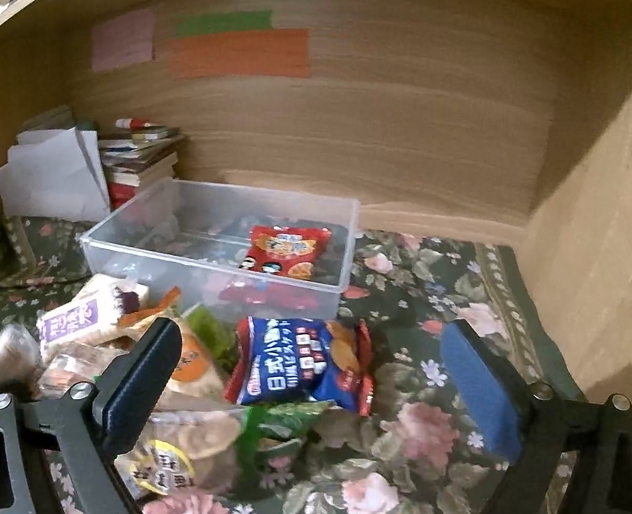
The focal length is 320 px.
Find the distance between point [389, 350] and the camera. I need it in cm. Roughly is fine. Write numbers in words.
twenty-seven centimetres

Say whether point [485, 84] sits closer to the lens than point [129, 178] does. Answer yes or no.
yes

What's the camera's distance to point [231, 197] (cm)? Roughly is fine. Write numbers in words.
thirty-eight centimetres

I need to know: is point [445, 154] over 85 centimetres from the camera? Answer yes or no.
no

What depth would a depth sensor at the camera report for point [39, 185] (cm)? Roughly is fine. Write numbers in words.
thirty-four centimetres

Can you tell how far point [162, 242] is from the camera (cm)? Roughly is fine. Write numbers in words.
thirty-eight centimetres

